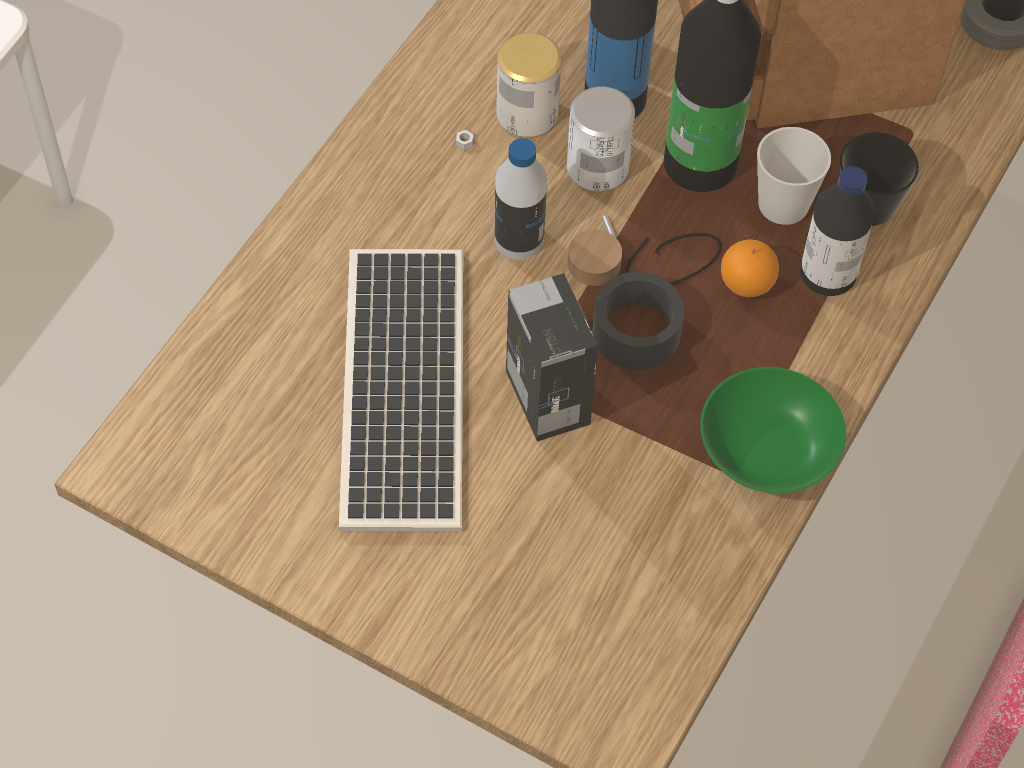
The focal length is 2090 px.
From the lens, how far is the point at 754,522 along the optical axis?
2229 mm

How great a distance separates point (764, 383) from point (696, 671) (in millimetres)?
342

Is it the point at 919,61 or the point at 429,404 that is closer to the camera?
the point at 429,404

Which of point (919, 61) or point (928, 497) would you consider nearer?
point (919, 61)

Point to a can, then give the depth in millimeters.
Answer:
[600, 138], 2364 millimeters

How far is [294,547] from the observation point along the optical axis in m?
2.203

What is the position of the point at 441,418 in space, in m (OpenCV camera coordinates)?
(-0.077, 0.038, 2.269)

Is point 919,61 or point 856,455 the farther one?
point 856,455

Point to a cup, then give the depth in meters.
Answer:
(882, 169), 2.441 meters

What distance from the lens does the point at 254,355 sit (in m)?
2.327

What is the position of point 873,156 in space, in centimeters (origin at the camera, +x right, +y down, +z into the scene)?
(42.1, -26.5, 243.1)

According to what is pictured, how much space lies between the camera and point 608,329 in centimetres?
229.5

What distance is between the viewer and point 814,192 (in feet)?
7.815

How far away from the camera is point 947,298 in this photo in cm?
349.6

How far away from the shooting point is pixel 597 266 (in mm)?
2366

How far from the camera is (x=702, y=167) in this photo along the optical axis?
7.922 ft

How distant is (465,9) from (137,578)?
1.101 metres

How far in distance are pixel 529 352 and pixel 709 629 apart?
0.343 metres

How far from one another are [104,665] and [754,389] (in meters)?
1.278
